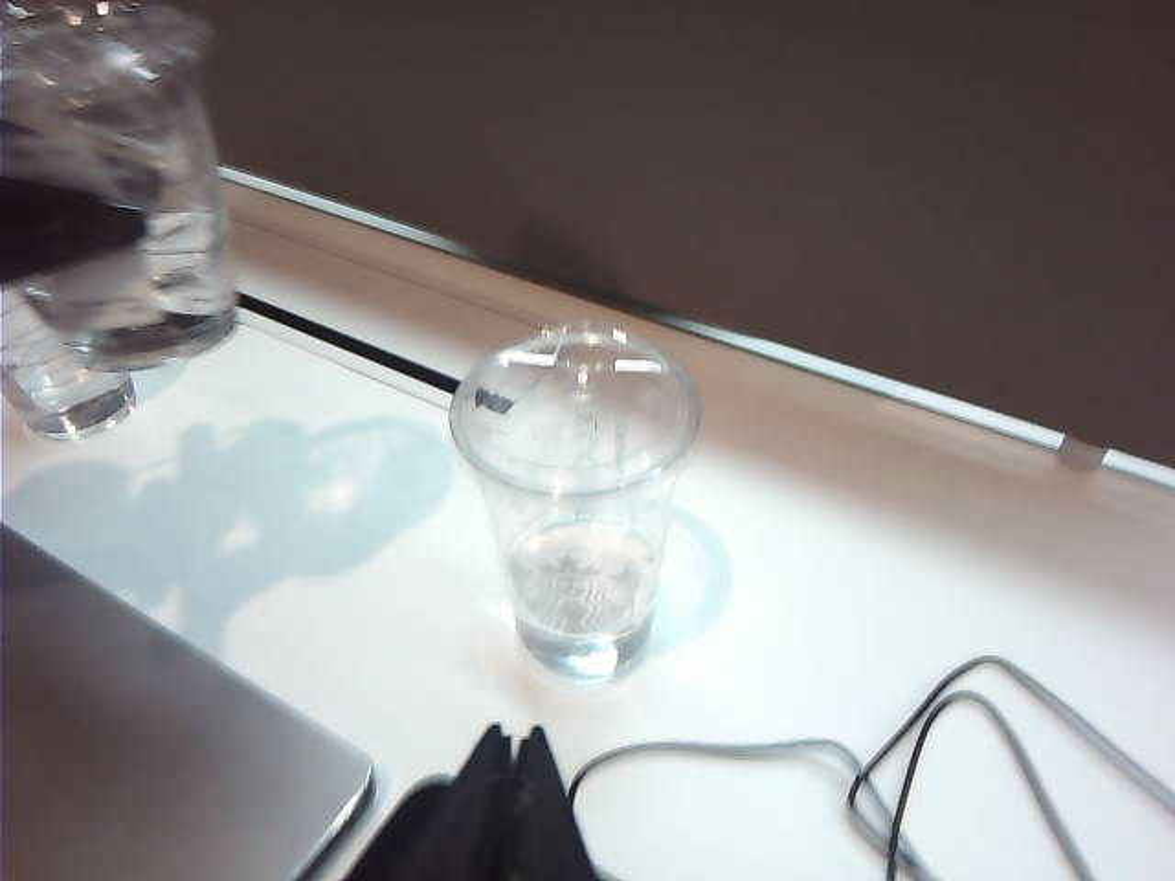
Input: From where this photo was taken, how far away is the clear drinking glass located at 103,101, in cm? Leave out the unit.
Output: 24.2
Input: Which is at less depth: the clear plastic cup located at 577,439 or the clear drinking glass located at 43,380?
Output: clear plastic cup
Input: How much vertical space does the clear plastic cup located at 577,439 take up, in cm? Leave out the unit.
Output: 15.2
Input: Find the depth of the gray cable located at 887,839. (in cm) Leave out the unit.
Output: 33.7
